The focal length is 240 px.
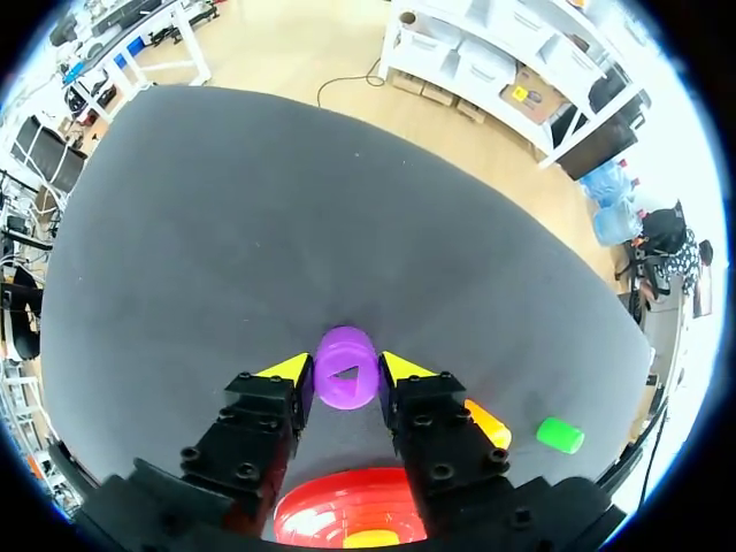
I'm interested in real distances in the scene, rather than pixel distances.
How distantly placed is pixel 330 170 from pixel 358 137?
0.040 m

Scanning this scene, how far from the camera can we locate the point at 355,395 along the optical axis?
11.4 cm

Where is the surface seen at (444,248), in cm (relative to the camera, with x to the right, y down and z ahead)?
(6.6, -1.4, 16.9)

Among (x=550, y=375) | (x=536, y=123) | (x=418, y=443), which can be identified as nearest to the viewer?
(x=418, y=443)

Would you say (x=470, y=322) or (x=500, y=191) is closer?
(x=470, y=322)

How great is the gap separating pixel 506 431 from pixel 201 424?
21.8 centimetres

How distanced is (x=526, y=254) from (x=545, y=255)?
0.096ft

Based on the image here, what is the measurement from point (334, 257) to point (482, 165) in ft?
3.874

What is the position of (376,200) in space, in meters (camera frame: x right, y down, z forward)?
(0.016, -0.049, 0.170)

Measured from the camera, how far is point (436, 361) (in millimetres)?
156

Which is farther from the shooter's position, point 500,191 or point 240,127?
point 500,191

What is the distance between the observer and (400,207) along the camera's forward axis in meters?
0.171

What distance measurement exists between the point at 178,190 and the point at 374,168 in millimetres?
167

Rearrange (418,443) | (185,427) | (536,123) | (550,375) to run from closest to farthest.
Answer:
(418,443)
(185,427)
(550,375)
(536,123)

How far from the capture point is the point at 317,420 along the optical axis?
5.70 inches

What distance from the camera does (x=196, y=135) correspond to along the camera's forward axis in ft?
0.560

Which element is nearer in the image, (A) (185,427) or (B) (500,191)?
(A) (185,427)

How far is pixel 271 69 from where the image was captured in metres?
1.070

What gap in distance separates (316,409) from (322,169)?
174 mm

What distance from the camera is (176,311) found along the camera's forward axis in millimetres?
148

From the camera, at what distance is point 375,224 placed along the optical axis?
0.550 feet

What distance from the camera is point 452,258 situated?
6.62 inches

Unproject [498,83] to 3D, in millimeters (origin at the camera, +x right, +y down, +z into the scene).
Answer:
(672, -861, 728)
